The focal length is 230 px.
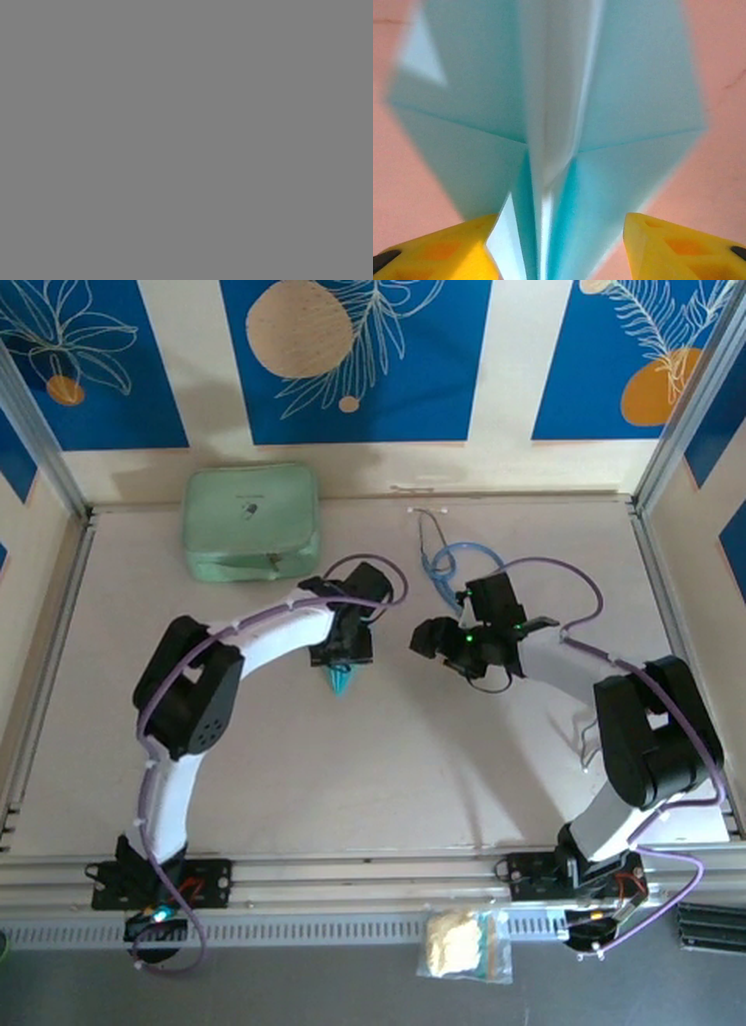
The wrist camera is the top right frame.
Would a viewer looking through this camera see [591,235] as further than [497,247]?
Yes

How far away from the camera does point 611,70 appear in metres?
0.103

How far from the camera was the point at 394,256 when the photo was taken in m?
0.061

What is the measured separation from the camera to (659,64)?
0.336 ft

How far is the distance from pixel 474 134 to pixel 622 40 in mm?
80

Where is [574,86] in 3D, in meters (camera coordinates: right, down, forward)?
(0.007, -0.024, 0.104)

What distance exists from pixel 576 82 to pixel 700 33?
58 millimetres

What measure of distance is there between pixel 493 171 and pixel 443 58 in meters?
0.056

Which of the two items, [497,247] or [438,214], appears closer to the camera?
[497,247]

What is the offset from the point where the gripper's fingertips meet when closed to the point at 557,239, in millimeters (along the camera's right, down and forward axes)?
(-3, 13, 16)

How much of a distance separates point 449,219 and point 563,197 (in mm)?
59

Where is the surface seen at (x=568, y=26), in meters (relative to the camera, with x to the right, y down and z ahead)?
(0.004, -0.049, 0.100)

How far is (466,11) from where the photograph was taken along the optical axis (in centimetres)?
9.9

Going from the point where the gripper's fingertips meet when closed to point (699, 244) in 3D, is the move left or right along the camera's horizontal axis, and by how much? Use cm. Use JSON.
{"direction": "right", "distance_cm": 4.0}

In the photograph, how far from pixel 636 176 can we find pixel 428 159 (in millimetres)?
101

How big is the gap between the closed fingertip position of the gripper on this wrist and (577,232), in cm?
2.0

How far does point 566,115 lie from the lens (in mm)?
106

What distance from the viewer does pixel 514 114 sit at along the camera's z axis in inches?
4.18

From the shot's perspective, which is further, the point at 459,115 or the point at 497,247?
the point at 459,115

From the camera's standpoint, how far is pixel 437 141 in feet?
0.357

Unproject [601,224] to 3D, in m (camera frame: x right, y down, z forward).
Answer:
(0.021, 0.042, 0.112)

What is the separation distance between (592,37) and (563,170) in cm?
6.2

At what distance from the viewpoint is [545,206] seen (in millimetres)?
110

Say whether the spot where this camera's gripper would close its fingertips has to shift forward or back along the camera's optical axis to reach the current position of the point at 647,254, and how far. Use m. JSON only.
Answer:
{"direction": "back", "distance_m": 0.023}

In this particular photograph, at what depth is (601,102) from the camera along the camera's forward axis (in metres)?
0.105
